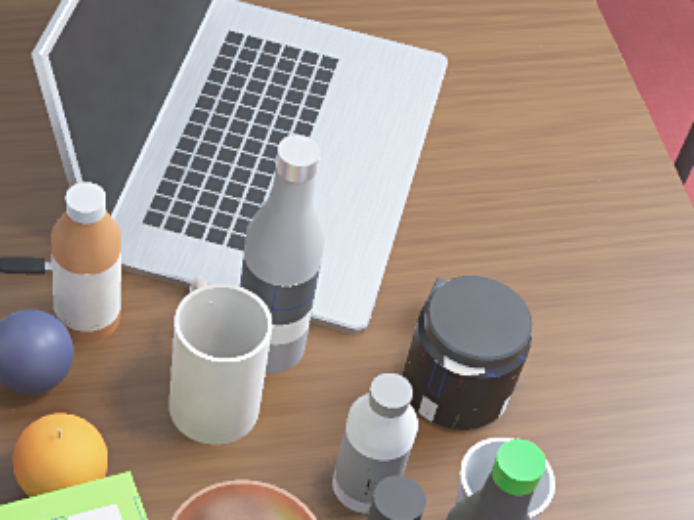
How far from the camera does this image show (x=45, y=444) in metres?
1.05

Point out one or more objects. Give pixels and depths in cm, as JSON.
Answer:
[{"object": "jar", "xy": [468, 352], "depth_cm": 111.4}, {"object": "laptop", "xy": [223, 98], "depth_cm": 137.5}, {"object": "ball", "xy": [30, 352], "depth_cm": 110.6}]

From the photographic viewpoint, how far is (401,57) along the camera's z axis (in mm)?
1444

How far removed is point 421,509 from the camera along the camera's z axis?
1.04m

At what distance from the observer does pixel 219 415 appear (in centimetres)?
111.6

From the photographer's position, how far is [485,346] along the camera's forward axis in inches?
44.10

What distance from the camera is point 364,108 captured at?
139.3cm

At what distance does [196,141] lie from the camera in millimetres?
1335
